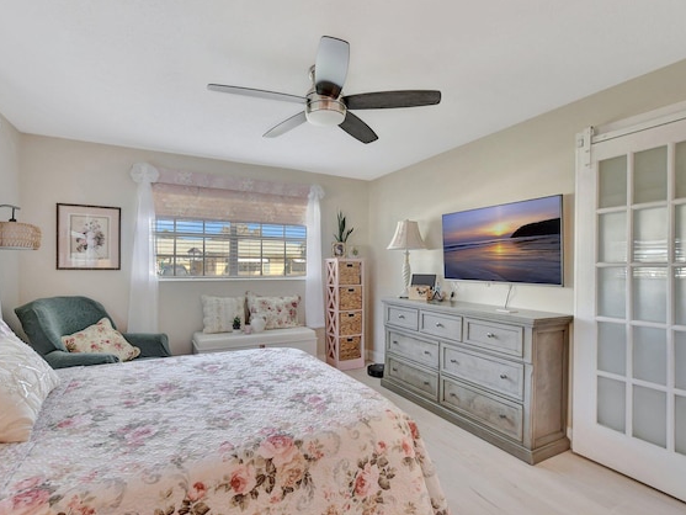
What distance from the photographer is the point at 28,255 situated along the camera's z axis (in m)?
3.23

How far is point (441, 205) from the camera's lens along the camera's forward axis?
3704mm

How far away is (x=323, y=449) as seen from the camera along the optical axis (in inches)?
49.7

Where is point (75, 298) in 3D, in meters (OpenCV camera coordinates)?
(-2.42, 0.37, 3.25)

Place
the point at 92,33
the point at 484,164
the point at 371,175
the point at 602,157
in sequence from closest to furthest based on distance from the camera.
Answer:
the point at 92,33
the point at 602,157
the point at 484,164
the point at 371,175

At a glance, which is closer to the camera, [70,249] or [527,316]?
[527,316]

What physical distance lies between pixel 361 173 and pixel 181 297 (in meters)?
2.55

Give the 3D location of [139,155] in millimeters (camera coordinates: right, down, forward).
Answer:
(-2074, -1037, 3657)

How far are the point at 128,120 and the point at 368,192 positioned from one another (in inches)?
114

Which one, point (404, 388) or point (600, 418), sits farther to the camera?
point (404, 388)

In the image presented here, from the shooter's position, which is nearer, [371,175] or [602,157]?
[602,157]

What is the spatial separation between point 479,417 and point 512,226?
4.94 feet

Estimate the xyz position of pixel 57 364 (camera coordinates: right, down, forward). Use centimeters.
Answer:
(-193, 72, 242)

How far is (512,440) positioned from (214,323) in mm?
2909

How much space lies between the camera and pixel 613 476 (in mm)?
2201

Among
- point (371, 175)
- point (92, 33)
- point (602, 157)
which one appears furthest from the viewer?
point (371, 175)

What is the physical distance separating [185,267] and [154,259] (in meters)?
0.33

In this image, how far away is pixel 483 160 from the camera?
3236mm

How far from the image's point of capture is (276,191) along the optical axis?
4221 mm

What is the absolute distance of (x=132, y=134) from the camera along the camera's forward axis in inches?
127

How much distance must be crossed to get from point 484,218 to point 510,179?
1.24 ft

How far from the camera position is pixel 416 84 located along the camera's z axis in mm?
2291

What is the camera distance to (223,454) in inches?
44.9
